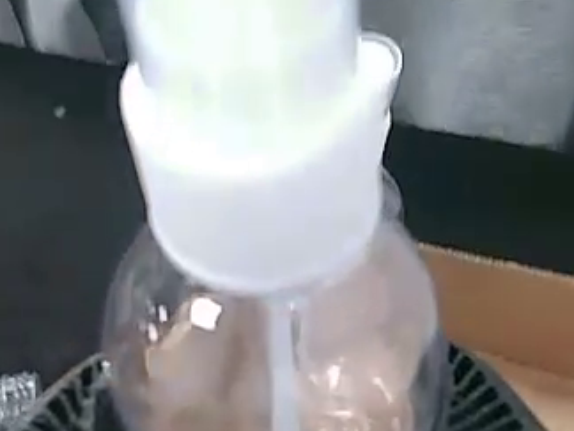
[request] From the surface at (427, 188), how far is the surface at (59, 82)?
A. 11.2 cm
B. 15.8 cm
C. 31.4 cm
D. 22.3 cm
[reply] D.
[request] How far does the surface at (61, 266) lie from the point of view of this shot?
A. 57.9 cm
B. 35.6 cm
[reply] B.
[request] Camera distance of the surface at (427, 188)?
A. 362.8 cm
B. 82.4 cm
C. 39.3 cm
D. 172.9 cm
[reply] C.
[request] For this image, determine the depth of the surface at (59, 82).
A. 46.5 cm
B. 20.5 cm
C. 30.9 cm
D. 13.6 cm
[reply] A.
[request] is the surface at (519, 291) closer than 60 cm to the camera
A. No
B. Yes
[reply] B.
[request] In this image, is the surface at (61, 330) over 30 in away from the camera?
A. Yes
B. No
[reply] B.
